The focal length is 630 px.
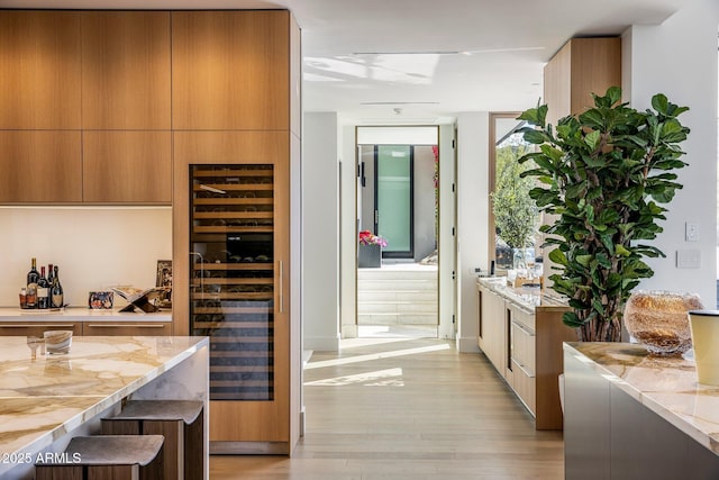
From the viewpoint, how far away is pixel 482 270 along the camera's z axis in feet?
23.0

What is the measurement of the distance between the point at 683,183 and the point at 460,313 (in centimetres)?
340

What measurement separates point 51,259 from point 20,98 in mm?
1050

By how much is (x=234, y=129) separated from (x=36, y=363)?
6.28 ft

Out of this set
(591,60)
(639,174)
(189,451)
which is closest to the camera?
(189,451)

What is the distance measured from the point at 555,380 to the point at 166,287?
8.66 ft

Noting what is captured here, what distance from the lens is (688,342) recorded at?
2100 mm

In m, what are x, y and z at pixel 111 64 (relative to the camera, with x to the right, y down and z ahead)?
(-1.48, -1.05, 3.78)

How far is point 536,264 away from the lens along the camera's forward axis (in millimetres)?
6570

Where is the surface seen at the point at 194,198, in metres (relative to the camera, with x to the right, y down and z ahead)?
(-0.99, -0.25, 3.80)

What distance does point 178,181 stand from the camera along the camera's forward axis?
378cm

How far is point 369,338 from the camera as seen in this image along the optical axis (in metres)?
7.99

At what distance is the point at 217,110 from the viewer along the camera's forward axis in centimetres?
378

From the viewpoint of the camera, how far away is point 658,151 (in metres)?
3.49

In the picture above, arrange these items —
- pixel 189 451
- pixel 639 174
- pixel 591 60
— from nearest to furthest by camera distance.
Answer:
1. pixel 189 451
2. pixel 639 174
3. pixel 591 60

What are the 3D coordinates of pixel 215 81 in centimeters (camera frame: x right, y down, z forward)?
(-86, -95, 378)

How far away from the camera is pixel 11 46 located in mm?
3795

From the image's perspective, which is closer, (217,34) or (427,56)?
(217,34)

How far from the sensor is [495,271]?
23.0 feet

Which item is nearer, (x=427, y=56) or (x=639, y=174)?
(x=639, y=174)

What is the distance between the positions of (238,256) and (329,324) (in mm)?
3457

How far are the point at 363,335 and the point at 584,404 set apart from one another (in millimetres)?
5993

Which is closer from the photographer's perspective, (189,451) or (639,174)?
(189,451)
